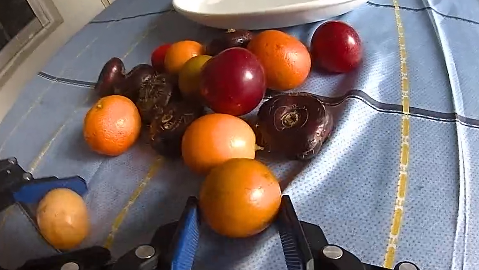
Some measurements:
What does the dark fruit @ x=234, y=76 measure across in centimetres?
3.8 cm
Measure how far the smaller orange @ x=183, y=50 and the dark fruit @ x=234, y=76 are from each other. In centimetres, please.
8.0 cm
